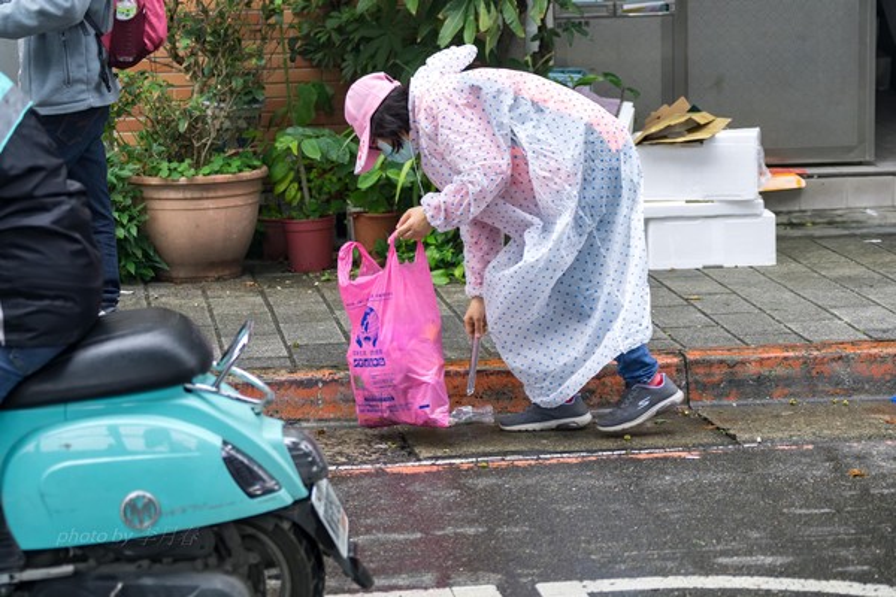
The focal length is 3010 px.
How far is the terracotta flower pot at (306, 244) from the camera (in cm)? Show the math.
Opposite edges: (309, 218), (309, 273)
Physical span ≈ 29.1 cm
Span in pixels = 273 - 218 = 55 px
Distance from the camera = focal length × physical span / span in pixels = 3010 × 29.1 / 55 = 1592.6 cm
